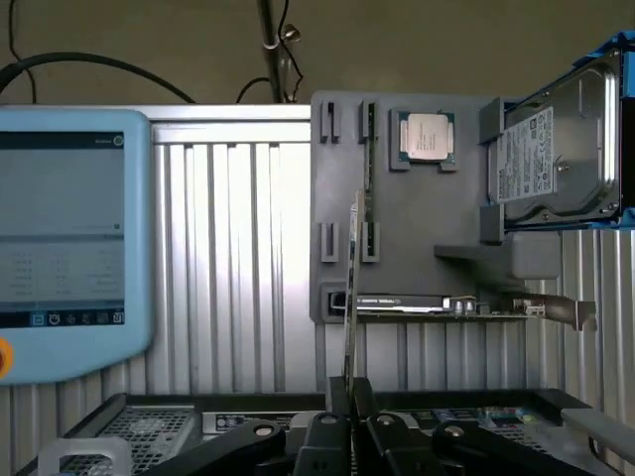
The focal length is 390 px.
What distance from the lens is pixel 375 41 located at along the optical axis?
1248 mm

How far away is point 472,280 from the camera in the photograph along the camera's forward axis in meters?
0.37

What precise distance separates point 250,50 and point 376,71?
1.328 ft

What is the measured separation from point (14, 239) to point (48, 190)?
4.9 cm

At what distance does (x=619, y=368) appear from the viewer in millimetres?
387

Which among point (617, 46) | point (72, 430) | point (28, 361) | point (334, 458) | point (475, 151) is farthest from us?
point (475, 151)

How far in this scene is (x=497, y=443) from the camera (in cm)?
8.8

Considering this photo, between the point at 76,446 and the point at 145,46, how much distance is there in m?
1.28

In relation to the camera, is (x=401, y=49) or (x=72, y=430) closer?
(x=72, y=430)

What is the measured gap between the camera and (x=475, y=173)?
0.37 metres

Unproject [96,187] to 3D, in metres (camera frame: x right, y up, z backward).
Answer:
(-0.188, 0.047, -0.331)

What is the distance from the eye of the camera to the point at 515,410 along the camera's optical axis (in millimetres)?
352

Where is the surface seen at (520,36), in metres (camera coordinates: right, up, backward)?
(0.675, 0.685, -1.280)

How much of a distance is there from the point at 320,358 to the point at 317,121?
0.729 ft

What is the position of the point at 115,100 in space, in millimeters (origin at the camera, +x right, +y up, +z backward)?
(-621, 439, -1195)

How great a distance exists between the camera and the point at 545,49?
1.28 metres

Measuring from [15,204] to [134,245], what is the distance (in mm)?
107

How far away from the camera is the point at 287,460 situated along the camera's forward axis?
0.09m

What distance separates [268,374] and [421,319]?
0.15m

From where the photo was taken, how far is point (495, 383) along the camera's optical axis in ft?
1.24

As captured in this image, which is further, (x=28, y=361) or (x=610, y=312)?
(x=610, y=312)

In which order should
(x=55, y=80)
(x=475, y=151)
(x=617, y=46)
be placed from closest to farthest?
1. (x=617, y=46)
2. (x=475, y=151)
3. (x=55, y=80)

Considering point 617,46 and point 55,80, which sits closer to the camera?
point 617,46
